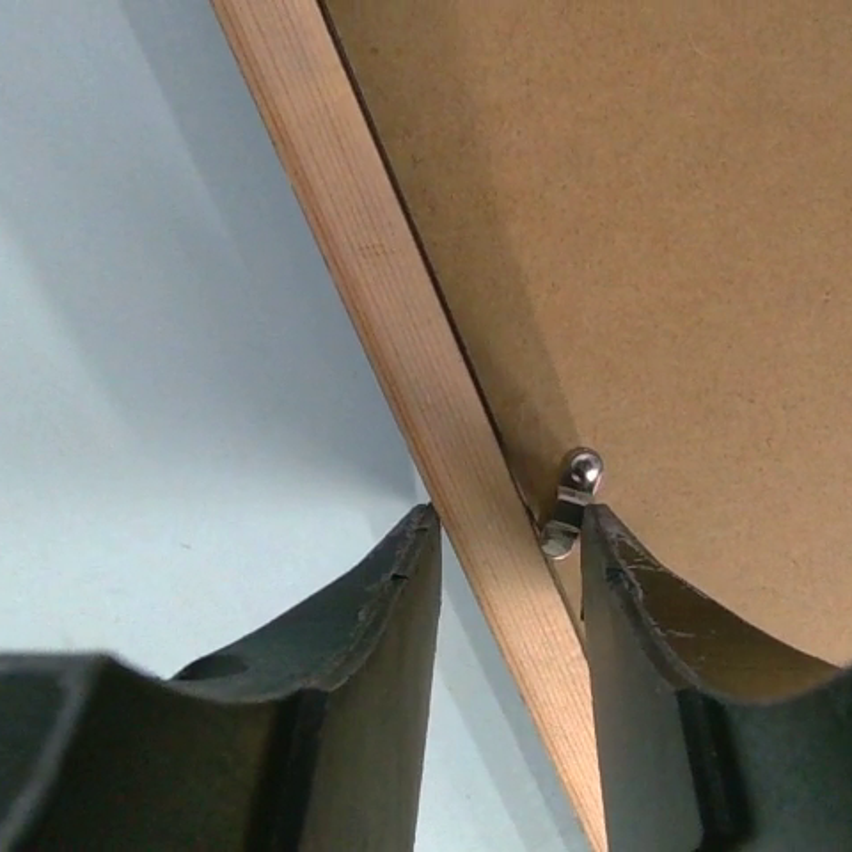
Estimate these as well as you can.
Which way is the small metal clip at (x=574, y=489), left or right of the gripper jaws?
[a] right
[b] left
[a]
